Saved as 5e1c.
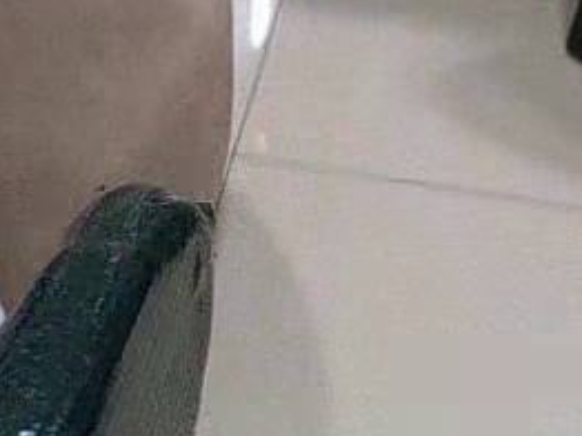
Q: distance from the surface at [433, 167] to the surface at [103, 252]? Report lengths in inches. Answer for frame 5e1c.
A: It comes to 41.0 inches.
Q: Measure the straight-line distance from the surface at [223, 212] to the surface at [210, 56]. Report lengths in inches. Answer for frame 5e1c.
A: Approximately 13.9 inches.
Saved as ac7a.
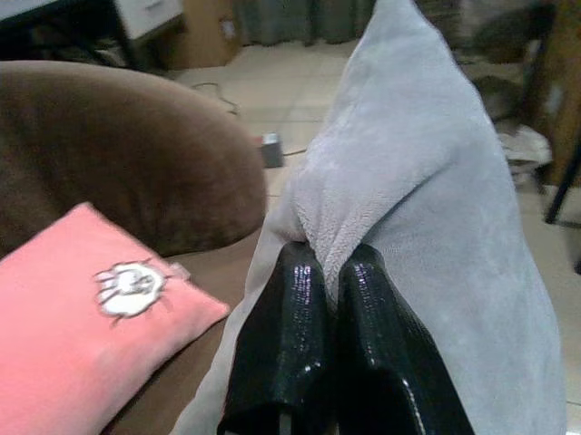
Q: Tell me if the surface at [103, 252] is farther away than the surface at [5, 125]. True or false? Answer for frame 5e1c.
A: false
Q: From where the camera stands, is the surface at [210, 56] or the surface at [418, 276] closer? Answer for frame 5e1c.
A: Should be the surface at [210, 56].
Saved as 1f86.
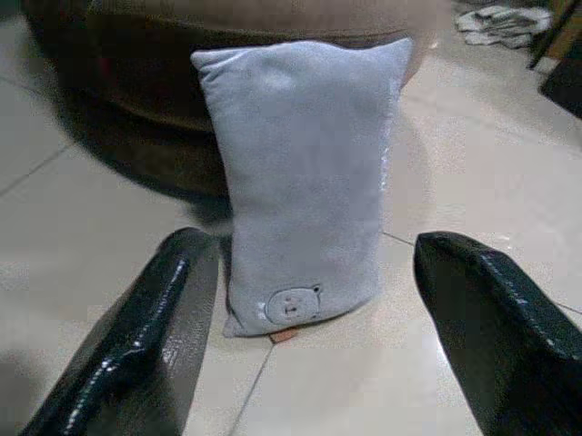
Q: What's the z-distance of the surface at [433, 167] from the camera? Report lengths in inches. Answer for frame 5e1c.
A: It's roughly 43.4 inches from the lens.
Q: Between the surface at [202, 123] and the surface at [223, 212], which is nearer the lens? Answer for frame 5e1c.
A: The surface at [202, 123], by the look of it.
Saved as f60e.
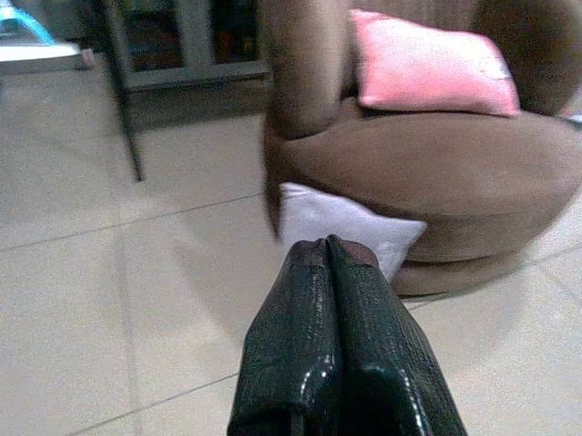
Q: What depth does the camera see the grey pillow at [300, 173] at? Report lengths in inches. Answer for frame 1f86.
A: About 16.3 inches.
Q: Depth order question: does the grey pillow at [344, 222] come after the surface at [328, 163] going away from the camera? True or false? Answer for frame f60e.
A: false
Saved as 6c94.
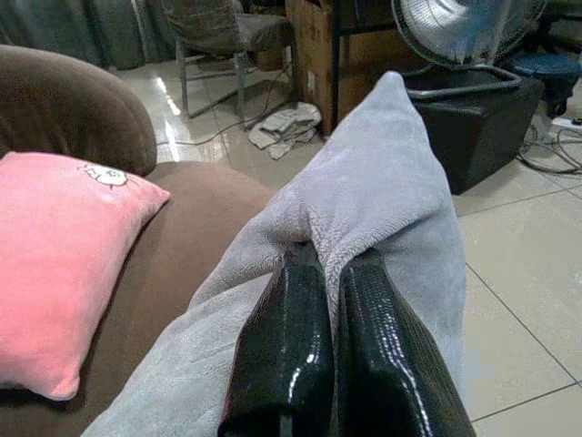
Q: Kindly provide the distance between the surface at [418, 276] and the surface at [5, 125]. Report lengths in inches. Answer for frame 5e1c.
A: 21.1 inches or so.
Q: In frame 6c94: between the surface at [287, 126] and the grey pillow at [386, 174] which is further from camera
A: My answer is the surface at [287, 126].
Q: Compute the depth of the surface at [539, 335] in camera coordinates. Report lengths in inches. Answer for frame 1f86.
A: That's 2.4 inches.
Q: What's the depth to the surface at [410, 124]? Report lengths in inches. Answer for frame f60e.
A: About 31.8 inches.
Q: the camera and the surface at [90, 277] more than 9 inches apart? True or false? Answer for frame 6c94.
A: true
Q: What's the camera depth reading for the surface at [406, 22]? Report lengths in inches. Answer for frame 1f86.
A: 20.5 inches from the camera.
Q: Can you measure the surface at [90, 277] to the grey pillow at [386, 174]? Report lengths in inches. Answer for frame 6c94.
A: About 17.3 inches.
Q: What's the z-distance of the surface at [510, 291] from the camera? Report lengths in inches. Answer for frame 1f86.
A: Looks like 2.7 inches.
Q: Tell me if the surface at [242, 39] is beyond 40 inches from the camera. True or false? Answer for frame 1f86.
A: false
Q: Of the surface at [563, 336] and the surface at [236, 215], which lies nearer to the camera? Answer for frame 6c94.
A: The surface at [236, 215], it seems.
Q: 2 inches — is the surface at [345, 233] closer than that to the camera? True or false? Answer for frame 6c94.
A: false
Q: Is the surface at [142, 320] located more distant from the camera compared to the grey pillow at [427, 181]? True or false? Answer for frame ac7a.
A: true
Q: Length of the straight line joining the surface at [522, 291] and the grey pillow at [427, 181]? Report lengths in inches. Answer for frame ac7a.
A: 2.1 inches
